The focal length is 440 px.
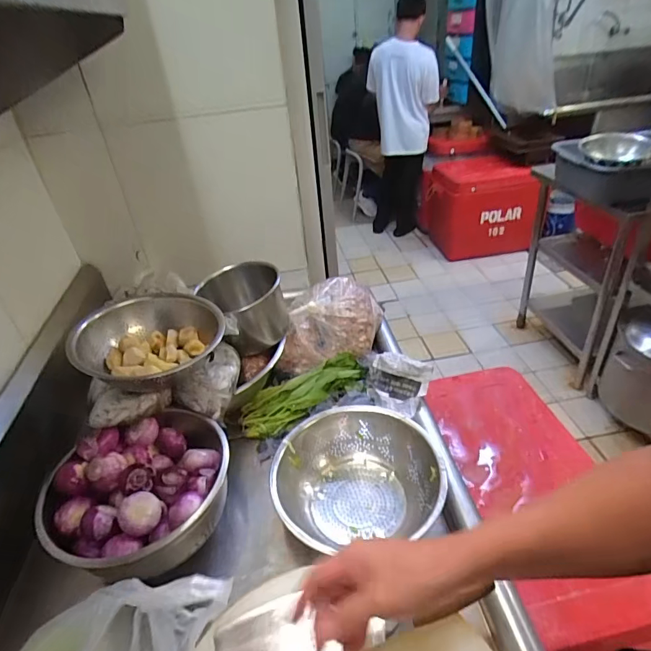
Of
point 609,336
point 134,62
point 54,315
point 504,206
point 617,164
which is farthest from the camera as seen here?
point 504,206

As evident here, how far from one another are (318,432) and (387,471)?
0.130 m

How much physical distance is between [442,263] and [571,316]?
2.958 ft

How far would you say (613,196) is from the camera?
1.428m

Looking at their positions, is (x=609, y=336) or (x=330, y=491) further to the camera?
(x=609, y=336)

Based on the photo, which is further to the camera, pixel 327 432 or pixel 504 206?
pixel 504 206

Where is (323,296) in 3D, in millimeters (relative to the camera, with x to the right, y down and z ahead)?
(-5, -66, 986)

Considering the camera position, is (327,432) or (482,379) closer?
(327,432)

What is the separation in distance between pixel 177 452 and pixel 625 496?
596mm

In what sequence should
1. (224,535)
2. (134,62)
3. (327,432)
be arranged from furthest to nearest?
(134,62) > (327,432) > (224,535)

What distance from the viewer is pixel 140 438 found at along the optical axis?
684mm

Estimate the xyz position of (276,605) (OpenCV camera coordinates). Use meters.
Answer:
(-0.055, 0.318, 0.501)

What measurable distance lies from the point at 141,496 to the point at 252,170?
84.9cm

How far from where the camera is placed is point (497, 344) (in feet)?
7.219

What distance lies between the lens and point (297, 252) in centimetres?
149.4

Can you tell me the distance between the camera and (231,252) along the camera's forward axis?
1430 millimetres

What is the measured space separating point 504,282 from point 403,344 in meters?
0.816

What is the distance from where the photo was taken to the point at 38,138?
35.01 inches

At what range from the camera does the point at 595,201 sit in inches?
56.73

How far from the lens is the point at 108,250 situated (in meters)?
1.068

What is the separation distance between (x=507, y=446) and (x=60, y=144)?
120.7 centimetres

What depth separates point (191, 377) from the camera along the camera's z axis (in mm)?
713

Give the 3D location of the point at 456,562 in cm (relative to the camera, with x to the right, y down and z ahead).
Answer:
(11.1, 20.1, 37.4)
